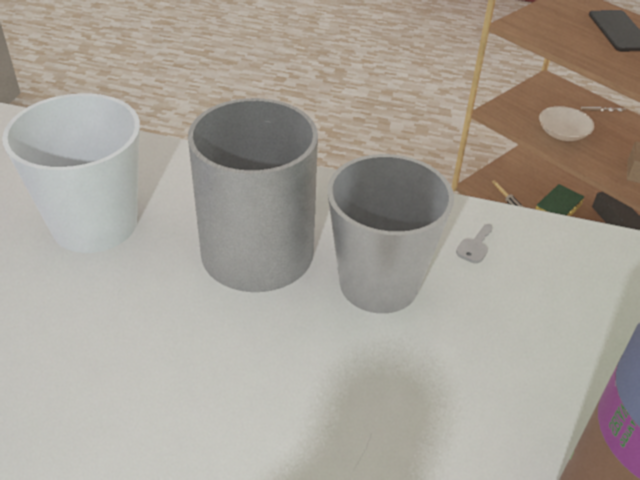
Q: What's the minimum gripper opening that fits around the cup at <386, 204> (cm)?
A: ~6.7 cm
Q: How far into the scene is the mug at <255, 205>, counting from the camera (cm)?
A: ~43.5 cm
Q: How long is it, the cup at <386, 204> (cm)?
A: ~9.9 cm
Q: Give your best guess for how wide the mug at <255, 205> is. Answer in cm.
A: ~7.4 cm
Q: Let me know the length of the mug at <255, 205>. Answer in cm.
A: ~12.5 cm
